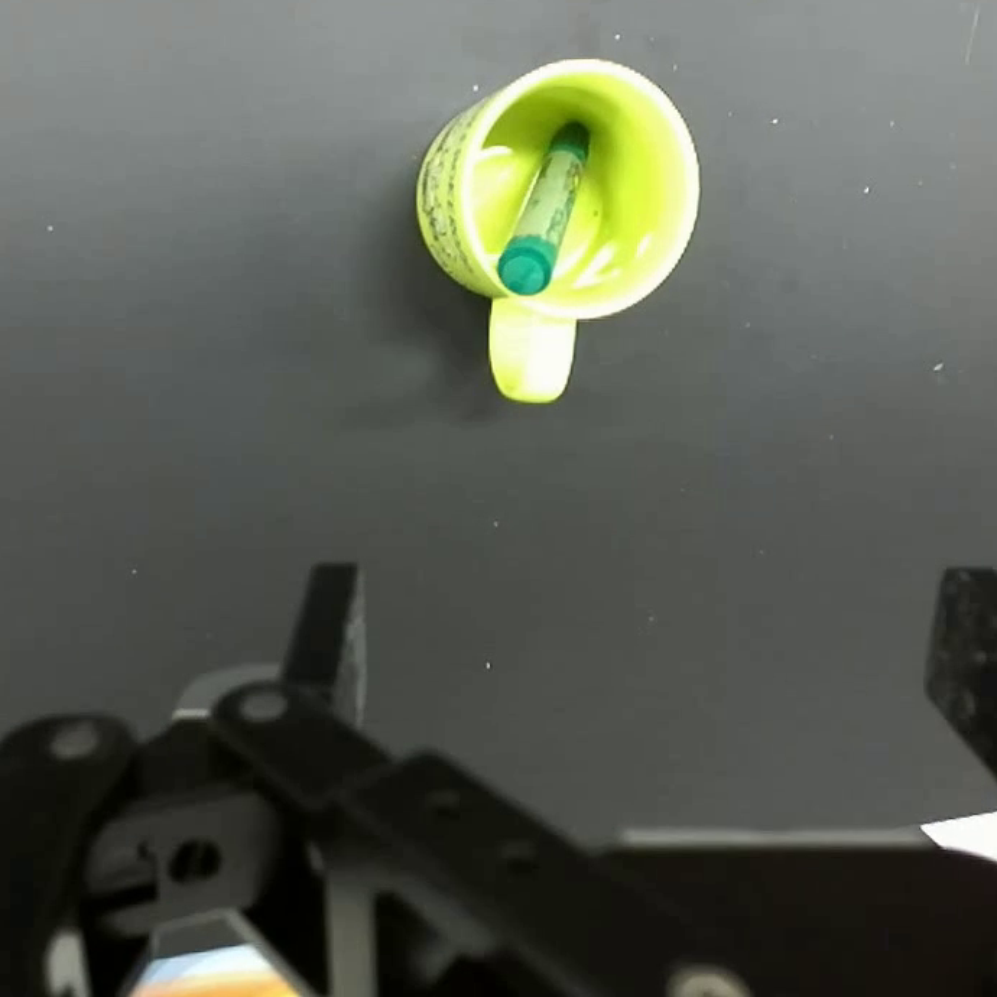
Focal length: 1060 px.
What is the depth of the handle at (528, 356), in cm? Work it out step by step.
True size ~ 3.5 cm
Edge pixels: (522, 400), (535, 313)
Size in pixels = sqrt((535 - 522)**2 + (400 - 313)**2) = 88 px
Distance = focal length * true size / size in pixels = 1060 * 3.5 / 88 = 42.2 cm
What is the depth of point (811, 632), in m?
0.539
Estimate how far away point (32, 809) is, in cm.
9.7
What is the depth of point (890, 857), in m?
0.095
